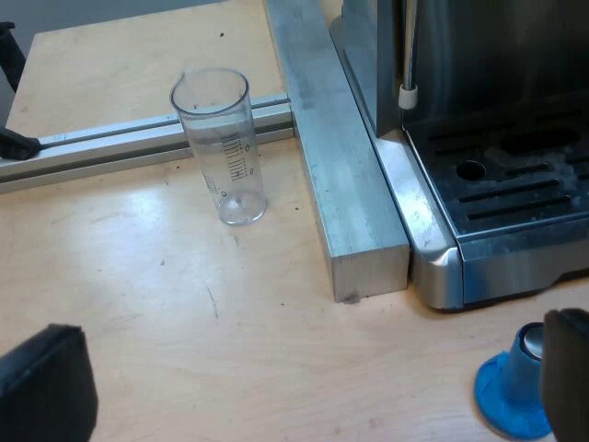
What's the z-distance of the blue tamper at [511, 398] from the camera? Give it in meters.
From the viewpoint of this photo, the blue tamper at [511, 398] is 0.309 m away.
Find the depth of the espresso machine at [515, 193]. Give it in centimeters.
The z-distance from the camera to the espresso machine at [515, 193] is 36.2 cm.
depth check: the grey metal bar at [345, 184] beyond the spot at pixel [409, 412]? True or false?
True
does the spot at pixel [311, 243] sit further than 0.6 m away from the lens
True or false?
False
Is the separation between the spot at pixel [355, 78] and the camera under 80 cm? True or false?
True
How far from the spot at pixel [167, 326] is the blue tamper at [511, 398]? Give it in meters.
Measured in 3D, the distance from the blue tamper at [511, 398] to the spot at pixel [167, 326] is 0.227 m.
